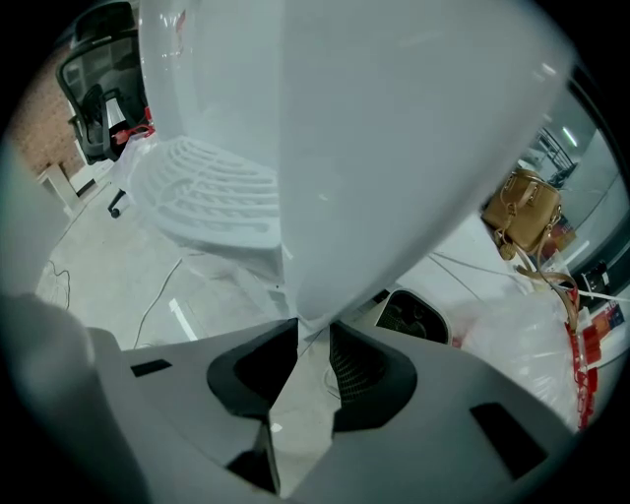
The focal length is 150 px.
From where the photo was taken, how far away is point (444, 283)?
0.266m

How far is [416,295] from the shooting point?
0.943 ft

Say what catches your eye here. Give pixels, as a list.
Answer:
- brown handbag (528,212)

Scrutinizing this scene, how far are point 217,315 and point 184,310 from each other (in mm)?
130

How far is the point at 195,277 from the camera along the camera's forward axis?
0.454 m

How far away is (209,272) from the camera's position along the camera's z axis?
1.441 ft

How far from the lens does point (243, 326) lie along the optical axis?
1.288 feet

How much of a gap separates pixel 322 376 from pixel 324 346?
0.301ft

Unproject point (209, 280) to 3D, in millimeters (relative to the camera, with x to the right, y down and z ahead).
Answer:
(-375, 113, 456)

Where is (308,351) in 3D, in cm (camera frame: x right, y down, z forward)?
(-1.9, 30.8, 38.8)

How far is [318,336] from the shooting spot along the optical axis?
41.6 centimetres

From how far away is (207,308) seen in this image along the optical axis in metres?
0.402

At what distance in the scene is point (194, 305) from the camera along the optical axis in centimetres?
39.9
